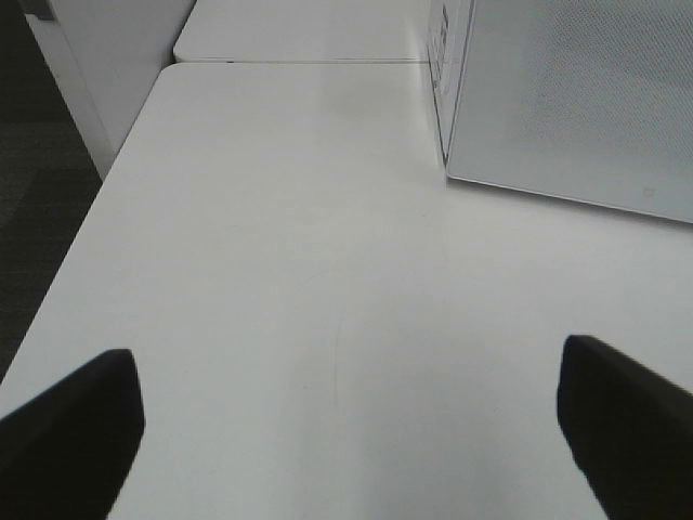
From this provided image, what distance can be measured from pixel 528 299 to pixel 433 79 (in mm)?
312

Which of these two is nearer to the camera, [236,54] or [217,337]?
[217,337]

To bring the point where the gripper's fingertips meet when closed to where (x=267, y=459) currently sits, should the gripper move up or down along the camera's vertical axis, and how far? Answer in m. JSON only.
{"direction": "down", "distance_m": 0.117}

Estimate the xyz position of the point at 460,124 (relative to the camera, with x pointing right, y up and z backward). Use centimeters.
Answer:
(10.3, 10.0, -47.7)

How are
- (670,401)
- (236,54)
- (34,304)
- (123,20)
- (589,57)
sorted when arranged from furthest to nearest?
(34,304) → (236,54) → (123,20) → (589,57) → (670,401)

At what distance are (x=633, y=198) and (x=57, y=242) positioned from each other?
1419 millimetres

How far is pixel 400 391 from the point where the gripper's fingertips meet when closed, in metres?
0.28

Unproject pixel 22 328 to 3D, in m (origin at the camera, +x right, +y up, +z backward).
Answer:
(-0.759, -0.218, -1.272)

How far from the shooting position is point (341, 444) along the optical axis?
364mm

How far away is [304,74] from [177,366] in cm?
41.8

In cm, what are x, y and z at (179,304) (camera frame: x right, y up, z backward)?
(-13.8, -5.7, -44.6)

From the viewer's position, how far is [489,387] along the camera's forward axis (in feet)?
1.28

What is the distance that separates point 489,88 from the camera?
0.44m

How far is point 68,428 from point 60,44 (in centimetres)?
50.2

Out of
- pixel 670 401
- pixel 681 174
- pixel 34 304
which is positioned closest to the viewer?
pixel 670 401

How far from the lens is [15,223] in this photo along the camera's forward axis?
151.4 cm

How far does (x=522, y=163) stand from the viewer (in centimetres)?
48.8

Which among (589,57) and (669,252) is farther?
(669,252)

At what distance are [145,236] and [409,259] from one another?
245mm

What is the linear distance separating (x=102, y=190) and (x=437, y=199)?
1.109 ft

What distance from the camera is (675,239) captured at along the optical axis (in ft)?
1.57

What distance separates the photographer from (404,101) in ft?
2.09

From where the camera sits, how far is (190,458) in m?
0.36

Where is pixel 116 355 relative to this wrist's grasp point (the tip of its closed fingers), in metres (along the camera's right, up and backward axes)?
(-0.047, 0.007, 0.009)

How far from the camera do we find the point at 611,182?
1.587 ft

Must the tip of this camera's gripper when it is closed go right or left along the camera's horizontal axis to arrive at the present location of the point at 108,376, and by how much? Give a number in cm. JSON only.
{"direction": "left", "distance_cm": 4.6}

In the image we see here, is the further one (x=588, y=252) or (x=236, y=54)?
(x=236, y=54)
